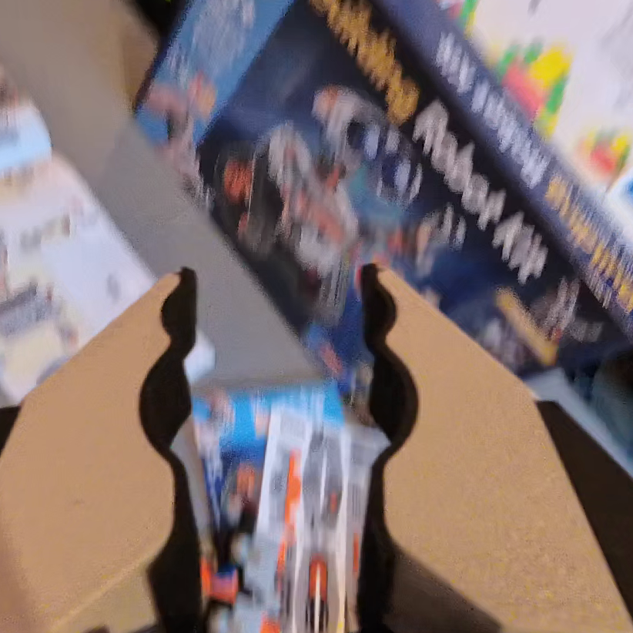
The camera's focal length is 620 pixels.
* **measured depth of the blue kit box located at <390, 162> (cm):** 35.7
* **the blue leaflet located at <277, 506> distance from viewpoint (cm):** 41.3
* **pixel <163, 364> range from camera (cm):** 10.0
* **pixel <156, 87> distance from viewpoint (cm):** 45.3
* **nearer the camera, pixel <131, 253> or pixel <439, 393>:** pixel <439, 393>
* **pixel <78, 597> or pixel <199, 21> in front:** pixel <78, 597>
